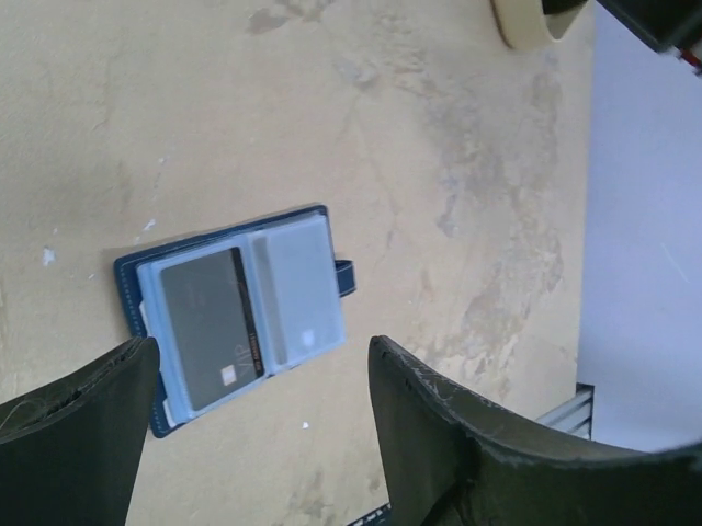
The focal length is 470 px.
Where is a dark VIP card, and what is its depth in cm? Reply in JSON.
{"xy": [203, 282], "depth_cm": 26.9}
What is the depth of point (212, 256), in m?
0.272
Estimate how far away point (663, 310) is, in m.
0.616
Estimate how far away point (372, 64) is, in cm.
36.2
